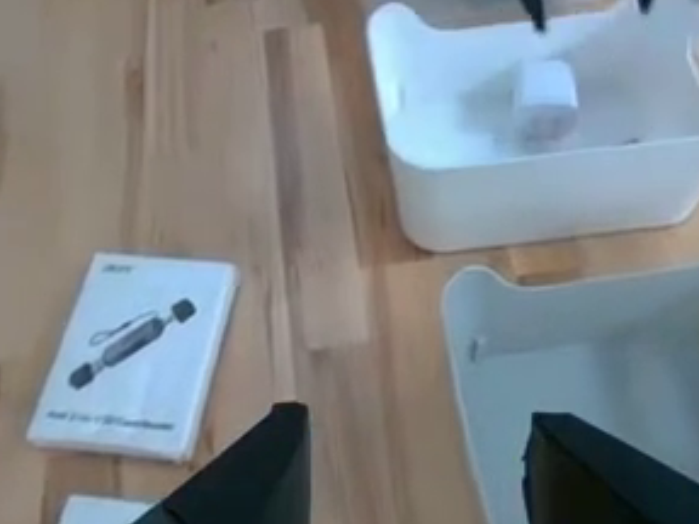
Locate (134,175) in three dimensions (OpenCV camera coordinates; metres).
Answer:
(-0.139, -0.055, 0.513)

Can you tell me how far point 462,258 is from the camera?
0.46 m

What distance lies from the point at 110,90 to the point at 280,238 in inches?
7.46

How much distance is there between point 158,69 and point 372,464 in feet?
1.11

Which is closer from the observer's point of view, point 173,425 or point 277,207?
point 173,425

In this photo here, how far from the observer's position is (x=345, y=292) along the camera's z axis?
449 mm

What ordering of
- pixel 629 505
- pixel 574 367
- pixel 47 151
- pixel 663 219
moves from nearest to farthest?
pixel 629 505, pixel 574 367, pixel 663 219, pixel 47 151

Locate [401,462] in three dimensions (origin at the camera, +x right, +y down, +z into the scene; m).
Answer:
(0.026, 0.100, 0.387)

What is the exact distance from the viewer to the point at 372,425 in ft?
1.31

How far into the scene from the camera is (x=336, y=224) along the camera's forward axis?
0.48 m

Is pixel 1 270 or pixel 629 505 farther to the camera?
pixel 1 270

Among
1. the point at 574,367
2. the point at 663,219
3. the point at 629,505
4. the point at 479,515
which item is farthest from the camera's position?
the point at 663,219

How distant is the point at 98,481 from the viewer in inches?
15.31

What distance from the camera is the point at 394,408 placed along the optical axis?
404 mm

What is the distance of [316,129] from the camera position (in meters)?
0.53

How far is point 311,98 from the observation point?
1.795 ft

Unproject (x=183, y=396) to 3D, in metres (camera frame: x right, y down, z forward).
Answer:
(-0.085, 0.069, 0.399)

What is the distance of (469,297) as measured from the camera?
37.1cm

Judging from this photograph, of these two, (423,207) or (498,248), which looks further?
(498,248)

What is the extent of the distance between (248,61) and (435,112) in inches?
5.75

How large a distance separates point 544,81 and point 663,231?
12.1 centimetres

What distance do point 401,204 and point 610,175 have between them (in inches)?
4.40

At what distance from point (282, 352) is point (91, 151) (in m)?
0.21
